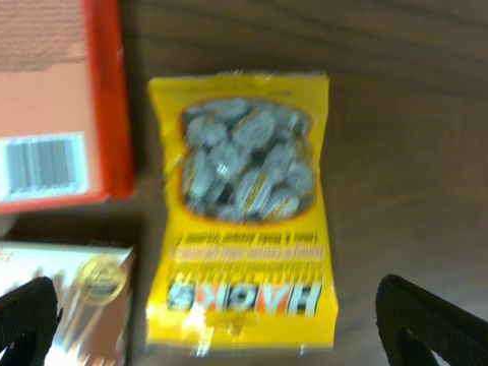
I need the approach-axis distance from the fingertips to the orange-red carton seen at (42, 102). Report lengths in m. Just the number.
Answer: 0.087
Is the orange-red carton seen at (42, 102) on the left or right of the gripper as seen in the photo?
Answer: left
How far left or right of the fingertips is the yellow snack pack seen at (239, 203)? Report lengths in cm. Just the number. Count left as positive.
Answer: -1.5
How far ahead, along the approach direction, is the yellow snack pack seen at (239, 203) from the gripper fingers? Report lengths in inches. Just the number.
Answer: 3.5
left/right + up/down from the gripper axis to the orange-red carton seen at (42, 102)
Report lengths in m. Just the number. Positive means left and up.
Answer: [0.082, 0.040]
